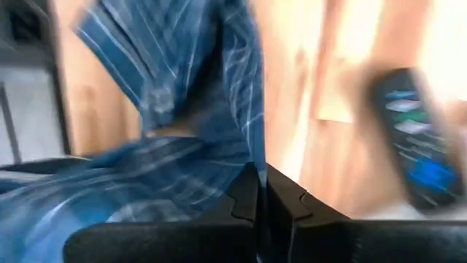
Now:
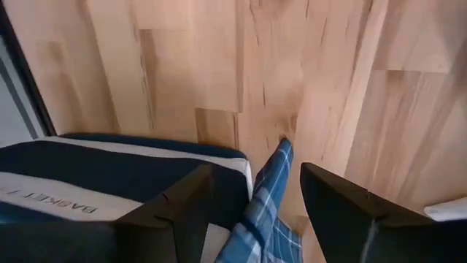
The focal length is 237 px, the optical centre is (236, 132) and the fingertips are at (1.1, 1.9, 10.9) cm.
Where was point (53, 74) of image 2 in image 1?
[84, 109]
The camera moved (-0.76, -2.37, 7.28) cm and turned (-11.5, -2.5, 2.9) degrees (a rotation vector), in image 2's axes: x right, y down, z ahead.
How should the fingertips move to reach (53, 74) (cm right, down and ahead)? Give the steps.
In image 1: (84, 109)
Lens distortion: small
Corrected for the turn = (84, 109) rotated by (11.5, 2.5, -2.9) degrees = (91, 68)
Parallax in x = 91 - 53 = 38 px
Pixels from centre = 91 - 236 = -145 px
Depth = (focal length · move right - pixels from centre · move ahead) / parallax = (237 · (-0.76) - (-145) · 7.28) / 38 = (-180.12 - (-1055.6)) / 38 = 875.48 / 38 = 23.0 cm
Right of the camera ≈ -18.0 cm
Down from the camera ≈ -5.7 cm
Offset = (right, down, depth) - fingertips = (-18.0, -5.7, 23.0) - (1.1, 1.9, 10.9) = (-19.1, -7.6, 12.1) cm
Between the fingers? no
